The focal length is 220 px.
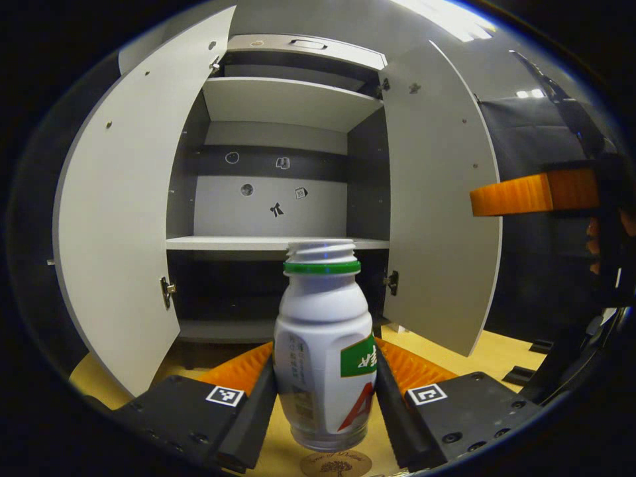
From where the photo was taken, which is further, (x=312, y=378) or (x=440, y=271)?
(x=440, y=271)

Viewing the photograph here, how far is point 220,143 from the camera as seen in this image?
1.954 feet

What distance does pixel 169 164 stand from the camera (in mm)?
301

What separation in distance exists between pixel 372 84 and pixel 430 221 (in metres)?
0.564

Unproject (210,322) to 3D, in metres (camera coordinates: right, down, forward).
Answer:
(-0.254, 0.223, 0.415)

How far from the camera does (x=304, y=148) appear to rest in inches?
26.82

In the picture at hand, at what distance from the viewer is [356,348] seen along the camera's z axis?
87mm

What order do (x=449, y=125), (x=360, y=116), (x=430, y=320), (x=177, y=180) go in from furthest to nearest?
(x=360, y=116) > (x=177, y=180) > (x=430, y=320) > (x=449, y=125)

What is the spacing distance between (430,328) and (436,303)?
6.1 cm

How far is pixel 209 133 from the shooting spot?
57.6 cm

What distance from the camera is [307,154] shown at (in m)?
0.684

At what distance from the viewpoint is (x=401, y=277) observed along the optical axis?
16.80 inches

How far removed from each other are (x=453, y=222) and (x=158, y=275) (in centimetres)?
51.0

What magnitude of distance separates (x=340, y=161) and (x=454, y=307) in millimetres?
643

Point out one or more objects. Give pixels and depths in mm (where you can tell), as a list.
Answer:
- bottle (322, 344): 84 mm
- coaster (335, 462)

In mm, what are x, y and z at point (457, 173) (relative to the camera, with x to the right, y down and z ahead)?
(233, -126, 285)

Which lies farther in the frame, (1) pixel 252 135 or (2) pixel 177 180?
(1) pixel 252 135

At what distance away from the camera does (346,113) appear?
22.41 inches
